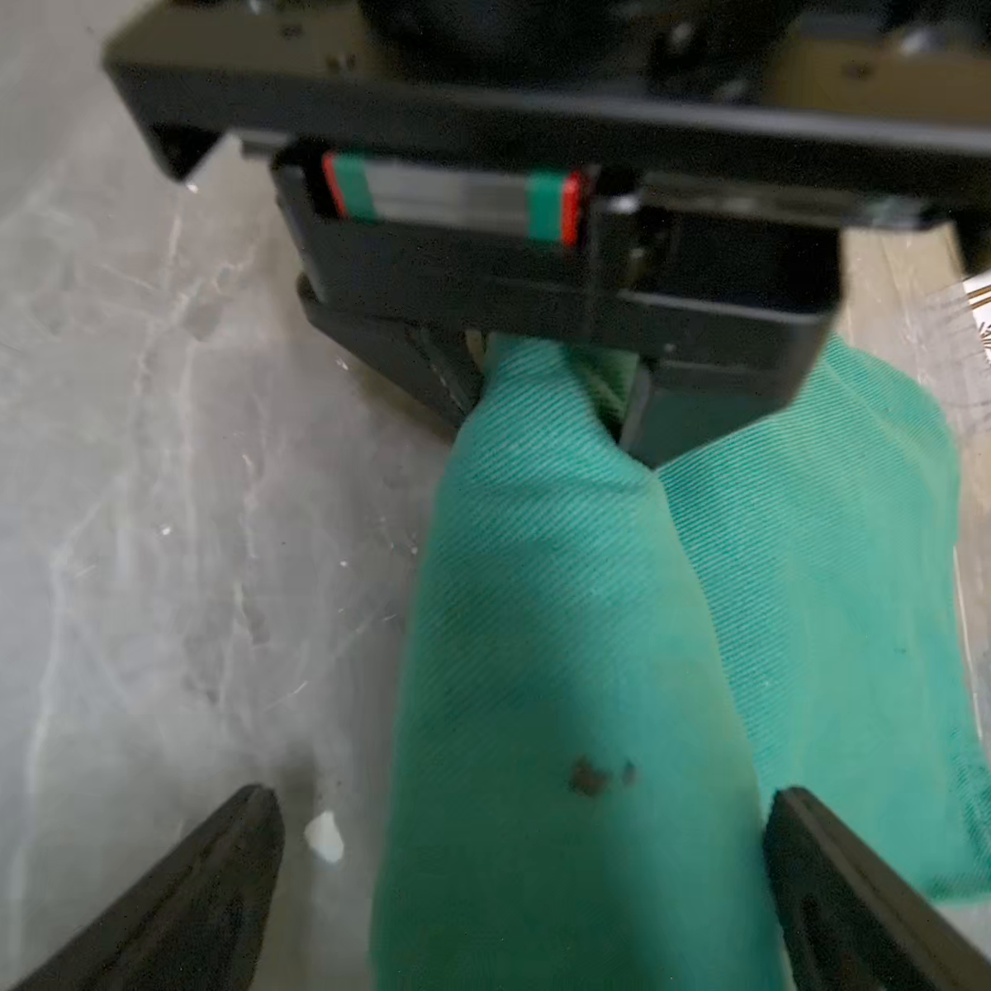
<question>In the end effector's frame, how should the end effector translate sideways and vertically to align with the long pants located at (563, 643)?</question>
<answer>right by 0.9 cm / up by 2.5 cm</answer>
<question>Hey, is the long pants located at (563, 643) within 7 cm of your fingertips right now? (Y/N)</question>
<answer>Y</answer>
